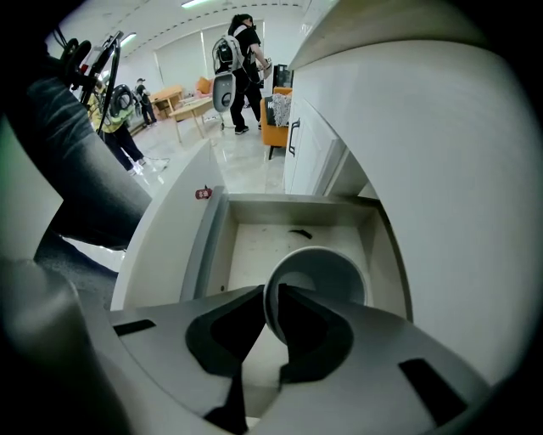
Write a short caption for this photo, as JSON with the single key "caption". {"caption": "A gripper holding a cup-like object over an open drawer, with people in the room behind"}
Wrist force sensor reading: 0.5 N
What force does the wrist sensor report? It reports 0.5 N.
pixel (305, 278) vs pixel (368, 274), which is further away pixel (368, 274)
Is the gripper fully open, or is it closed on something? The gripper looks closed on the rim of a round, cup-like object.
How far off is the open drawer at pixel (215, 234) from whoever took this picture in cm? around 12.9 cm
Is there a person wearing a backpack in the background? Yes, a person in dark clothes is wearing a backpack.
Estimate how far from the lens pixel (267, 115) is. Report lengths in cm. around 82.0 cm
